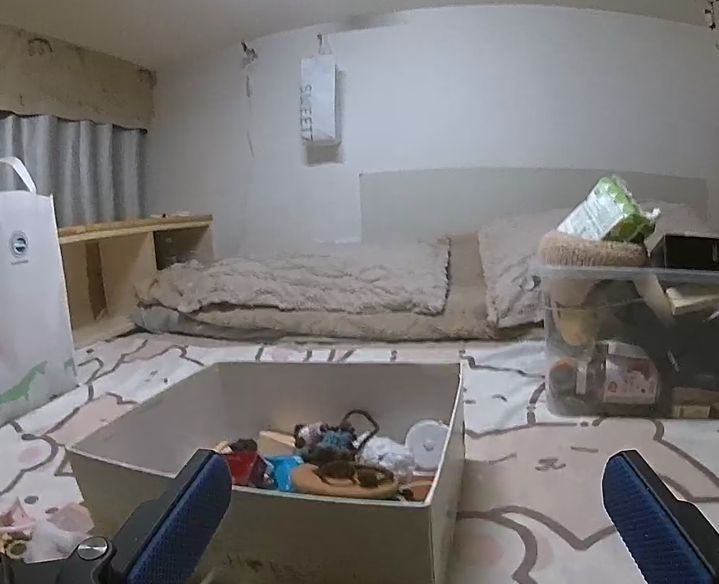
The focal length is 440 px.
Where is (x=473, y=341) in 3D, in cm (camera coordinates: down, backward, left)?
(10.6, -91.3, -24.2)

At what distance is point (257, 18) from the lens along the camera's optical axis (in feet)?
4.05

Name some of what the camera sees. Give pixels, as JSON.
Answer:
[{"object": "clear full storage bin", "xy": [658, 336]}]

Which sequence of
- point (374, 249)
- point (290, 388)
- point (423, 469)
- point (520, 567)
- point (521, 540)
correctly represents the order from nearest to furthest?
point (520, 567), point (521, 540), point (423, 469), point (290, 388), point (374, 249)

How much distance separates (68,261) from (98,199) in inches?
10.99

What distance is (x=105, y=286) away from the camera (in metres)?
1.27

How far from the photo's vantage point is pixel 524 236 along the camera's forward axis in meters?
1.06

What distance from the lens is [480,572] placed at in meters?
0.28

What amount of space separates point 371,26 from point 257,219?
2.503 feet

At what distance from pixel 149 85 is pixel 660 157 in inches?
73.76

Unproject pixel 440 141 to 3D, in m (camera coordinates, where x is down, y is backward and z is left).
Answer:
(-0.472, -1.301, -0.241)

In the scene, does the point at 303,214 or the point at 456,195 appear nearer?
the point at 456,195

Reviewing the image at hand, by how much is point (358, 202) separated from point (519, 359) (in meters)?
0.83

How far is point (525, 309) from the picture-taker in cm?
88.8

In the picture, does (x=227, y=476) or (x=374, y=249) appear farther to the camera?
(x=374, y=249)

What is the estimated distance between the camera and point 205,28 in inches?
48.78

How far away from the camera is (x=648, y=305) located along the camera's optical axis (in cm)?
46.0

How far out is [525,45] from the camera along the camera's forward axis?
117.6 cm
